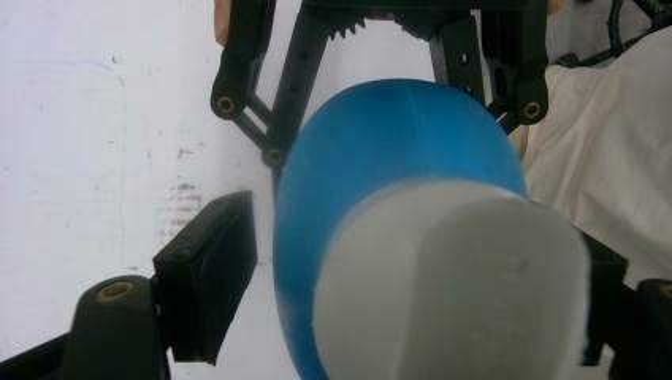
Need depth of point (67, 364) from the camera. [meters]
About 0.062 metres.
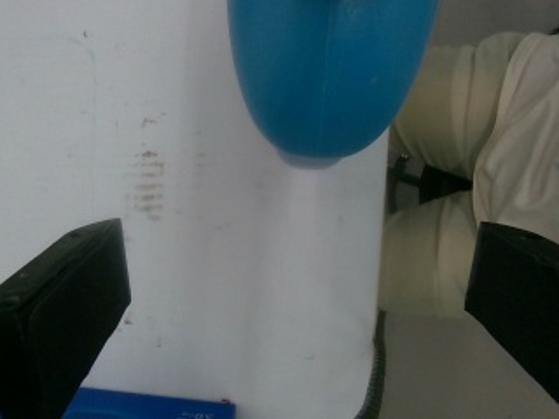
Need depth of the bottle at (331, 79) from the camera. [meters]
About 0.090 metres.
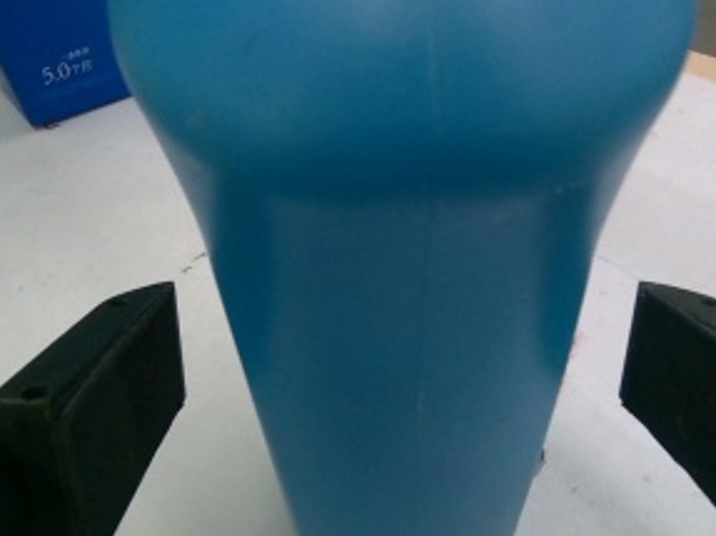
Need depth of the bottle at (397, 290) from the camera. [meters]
About 0.044 metres.
